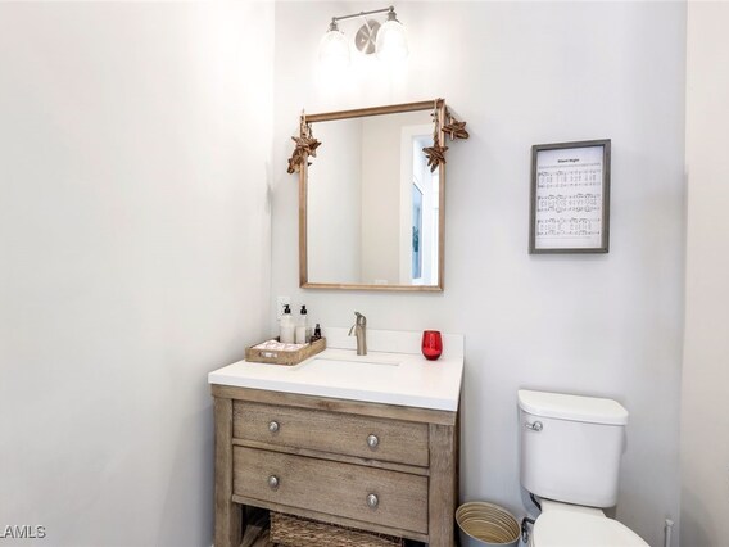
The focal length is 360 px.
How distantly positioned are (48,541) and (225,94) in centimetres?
156

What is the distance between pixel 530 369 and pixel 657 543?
31.6 inches

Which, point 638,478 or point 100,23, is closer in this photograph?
point 100,23

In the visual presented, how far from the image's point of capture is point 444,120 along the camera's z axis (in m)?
1.56

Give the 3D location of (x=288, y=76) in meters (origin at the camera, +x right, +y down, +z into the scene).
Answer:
(-0.39, -1.02, 1.85)

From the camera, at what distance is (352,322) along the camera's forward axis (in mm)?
1773

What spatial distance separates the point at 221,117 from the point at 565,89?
1437 mm

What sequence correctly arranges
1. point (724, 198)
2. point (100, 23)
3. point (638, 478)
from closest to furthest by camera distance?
point (100, 23)
point (724, 198)
point (638, 478)

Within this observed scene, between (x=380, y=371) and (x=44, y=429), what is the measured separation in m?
1.02

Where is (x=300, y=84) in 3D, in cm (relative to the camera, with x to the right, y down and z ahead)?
(-32, -97, 183)

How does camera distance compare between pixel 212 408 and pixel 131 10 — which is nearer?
pixel 131 10

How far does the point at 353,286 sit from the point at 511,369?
0.79 meters

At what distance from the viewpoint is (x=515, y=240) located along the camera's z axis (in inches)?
60.9

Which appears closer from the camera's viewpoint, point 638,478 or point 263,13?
point 638,478

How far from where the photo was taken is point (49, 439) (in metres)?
0.90

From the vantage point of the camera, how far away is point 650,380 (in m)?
1.40

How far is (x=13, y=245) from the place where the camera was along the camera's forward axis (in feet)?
2.69

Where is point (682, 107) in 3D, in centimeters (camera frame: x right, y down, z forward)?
(122, -64, 136)

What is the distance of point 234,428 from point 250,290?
2.06ft

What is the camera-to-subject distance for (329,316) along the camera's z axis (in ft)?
5.91

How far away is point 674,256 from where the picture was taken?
1.37 meters

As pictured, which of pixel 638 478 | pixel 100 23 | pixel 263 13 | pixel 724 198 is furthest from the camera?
pixel 263 13

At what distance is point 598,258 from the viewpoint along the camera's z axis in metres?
1.45
